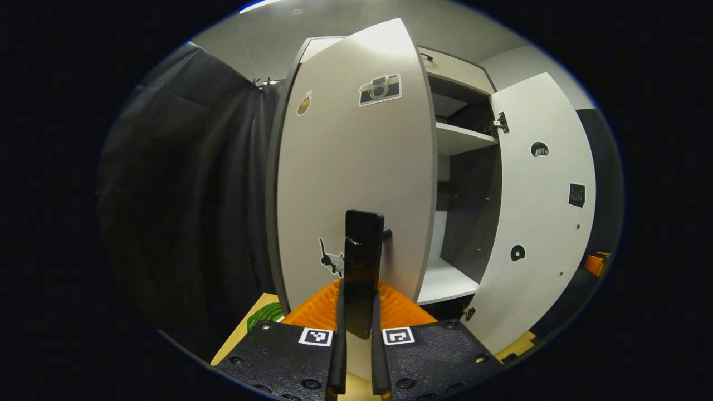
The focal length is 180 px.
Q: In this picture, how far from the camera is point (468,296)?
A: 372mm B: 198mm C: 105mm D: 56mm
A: A
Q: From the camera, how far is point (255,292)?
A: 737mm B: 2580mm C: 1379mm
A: A
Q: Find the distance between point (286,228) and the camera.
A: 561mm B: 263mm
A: B
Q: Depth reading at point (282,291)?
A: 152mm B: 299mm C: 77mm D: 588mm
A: B
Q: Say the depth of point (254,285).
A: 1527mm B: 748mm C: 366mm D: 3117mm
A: B
